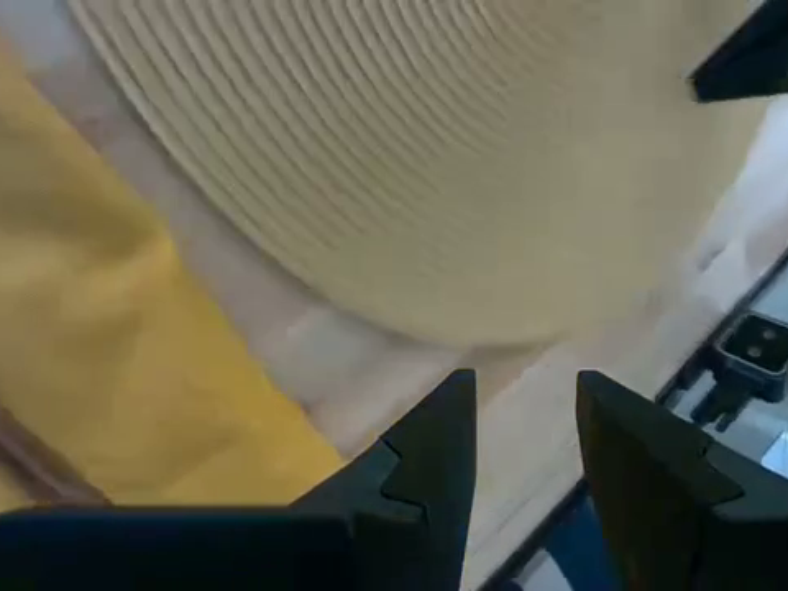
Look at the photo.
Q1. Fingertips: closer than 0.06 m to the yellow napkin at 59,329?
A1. nope

